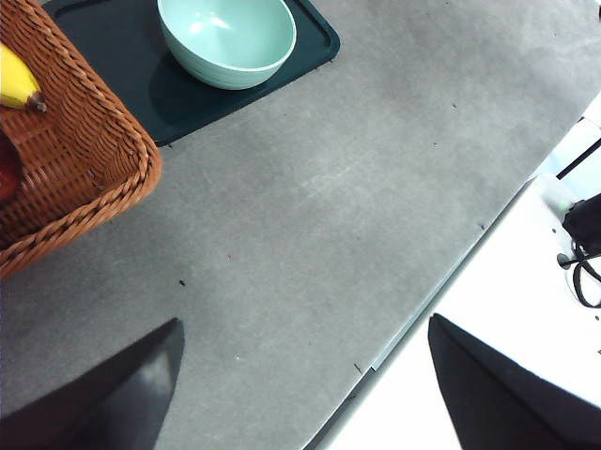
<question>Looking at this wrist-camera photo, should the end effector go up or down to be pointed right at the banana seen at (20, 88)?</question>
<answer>up</answer>
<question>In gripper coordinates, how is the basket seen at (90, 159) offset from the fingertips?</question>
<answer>16.4 cm left; 0.5 cm up; 21.4 cm forward</answer>
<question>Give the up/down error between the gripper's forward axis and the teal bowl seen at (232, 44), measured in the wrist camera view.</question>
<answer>9.2 cm up</answer>
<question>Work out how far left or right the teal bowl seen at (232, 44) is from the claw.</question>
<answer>7.7 cm left</answer>
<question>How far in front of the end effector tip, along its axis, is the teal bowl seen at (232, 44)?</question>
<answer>36.5 cm</answer>
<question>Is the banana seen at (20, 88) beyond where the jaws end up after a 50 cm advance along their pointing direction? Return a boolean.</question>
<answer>false</answer>
